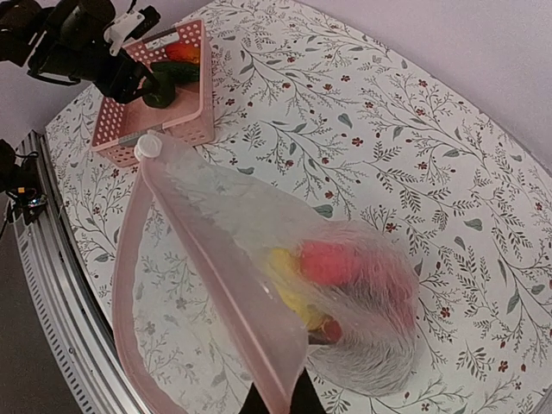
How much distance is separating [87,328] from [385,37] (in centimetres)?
77.0

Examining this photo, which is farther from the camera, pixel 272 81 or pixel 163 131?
pixel 272 81

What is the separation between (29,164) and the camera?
537mm

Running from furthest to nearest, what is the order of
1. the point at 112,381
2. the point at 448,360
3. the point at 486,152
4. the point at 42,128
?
the point at 42,128, the point at 486,152, the point at 112,381, the point at 448,360

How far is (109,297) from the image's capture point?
39.1cm

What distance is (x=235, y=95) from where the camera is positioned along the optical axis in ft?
1.66

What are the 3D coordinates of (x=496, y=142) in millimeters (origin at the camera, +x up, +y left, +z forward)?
(106, -373, 397)

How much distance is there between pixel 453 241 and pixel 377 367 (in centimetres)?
19.7

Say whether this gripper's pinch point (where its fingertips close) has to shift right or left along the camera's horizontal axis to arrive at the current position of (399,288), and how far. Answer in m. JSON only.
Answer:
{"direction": "right", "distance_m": 0.147}

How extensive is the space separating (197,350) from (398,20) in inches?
25.49

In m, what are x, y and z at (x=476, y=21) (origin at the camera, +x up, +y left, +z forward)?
(0.287, -0.311, 0.323)

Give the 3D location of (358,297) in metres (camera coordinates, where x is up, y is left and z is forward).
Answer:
(-0.104, -0.091, 0.311)

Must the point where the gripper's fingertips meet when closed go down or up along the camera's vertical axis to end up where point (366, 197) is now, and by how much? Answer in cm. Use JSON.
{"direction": "up", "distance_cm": 6.4}

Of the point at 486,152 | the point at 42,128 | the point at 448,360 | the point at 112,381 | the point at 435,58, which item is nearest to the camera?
the point at 448,360

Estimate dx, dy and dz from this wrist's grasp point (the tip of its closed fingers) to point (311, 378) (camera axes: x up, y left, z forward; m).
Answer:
(-0.160, -0.041, 0.223)

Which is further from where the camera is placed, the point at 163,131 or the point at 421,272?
the point at 163,131

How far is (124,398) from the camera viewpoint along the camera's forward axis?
32.7 cm

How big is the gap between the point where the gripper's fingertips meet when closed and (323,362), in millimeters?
250

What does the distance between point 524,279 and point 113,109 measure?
757 mm

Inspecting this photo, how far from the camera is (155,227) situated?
42.7 centimetres

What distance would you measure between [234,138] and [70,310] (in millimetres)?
410

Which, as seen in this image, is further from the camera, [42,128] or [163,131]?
[42,128]

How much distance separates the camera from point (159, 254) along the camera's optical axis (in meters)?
0.41

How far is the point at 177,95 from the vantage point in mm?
527

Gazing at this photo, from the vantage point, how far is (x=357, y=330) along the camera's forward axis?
29.8cm

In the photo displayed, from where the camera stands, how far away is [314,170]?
1.394 feet

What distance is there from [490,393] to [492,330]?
89mm
